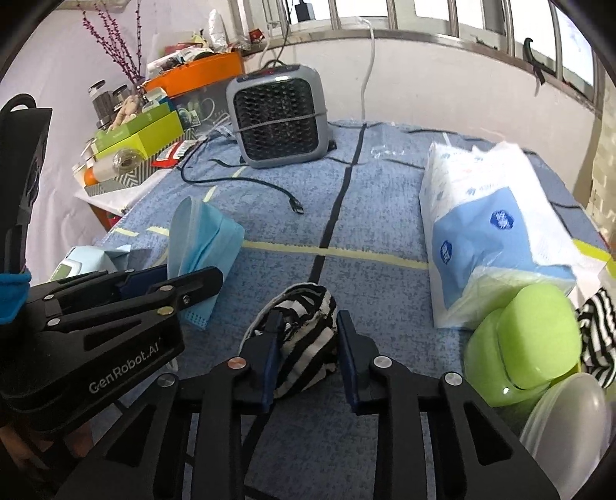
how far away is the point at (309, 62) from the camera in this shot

0.44 m

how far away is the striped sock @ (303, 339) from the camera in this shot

0.10 m

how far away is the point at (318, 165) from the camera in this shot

0.27 m

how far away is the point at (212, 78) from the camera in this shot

0.43 m

